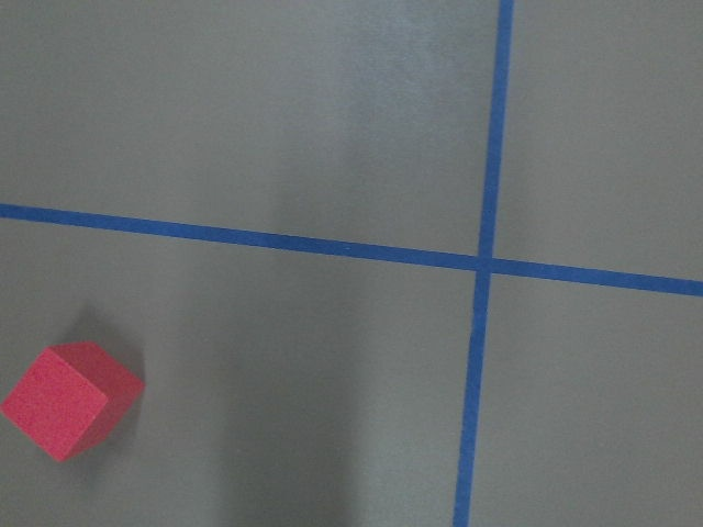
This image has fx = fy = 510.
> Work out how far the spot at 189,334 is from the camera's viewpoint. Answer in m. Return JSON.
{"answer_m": 0.35}
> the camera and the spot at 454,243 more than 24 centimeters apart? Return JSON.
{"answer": true}
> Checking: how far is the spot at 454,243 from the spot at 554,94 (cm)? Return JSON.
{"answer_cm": 12}
